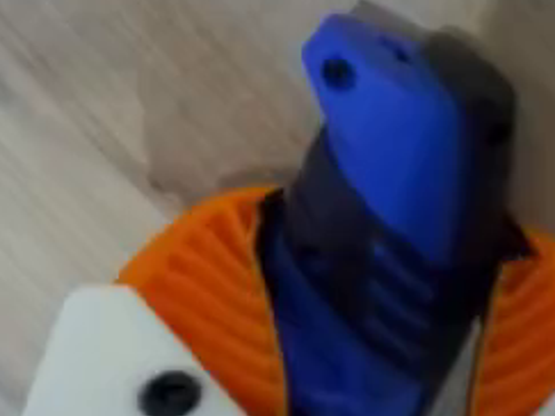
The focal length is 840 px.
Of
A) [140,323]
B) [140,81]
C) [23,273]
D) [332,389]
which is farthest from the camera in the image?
[23,273]

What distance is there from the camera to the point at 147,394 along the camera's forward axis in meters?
0.14

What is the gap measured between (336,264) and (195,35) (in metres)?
0.06

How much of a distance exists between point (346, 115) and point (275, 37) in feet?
0.11

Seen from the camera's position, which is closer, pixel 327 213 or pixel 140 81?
pixel 327 213

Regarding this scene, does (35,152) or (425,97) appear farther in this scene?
(35,152)

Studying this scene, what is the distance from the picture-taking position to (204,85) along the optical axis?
0.653ft

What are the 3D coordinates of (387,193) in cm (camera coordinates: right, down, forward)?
(2.2, -0.3, 16.6)

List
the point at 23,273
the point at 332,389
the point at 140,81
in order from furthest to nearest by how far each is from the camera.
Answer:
1. the point at 23,273
2. the point at 140,81
3. the point at 332,389

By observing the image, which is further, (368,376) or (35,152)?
(35,152)

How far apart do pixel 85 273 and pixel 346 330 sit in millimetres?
89

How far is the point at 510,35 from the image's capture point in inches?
6.91

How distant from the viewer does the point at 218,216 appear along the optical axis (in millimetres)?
183

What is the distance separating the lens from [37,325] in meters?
0.25

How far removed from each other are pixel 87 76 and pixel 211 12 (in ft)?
0.12

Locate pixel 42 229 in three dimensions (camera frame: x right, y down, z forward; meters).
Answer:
(-0.062, 0.006, 0.232)

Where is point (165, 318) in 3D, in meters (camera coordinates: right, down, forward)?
(-0.021, 0.021, 0.164)

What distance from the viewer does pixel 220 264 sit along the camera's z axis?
6.86 inches

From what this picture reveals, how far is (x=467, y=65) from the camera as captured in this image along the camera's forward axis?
0.17m

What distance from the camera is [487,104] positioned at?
0.16 meters

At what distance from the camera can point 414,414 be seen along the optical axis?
183mm

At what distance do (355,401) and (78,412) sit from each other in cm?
6.4

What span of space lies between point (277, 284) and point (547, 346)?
0.06 m
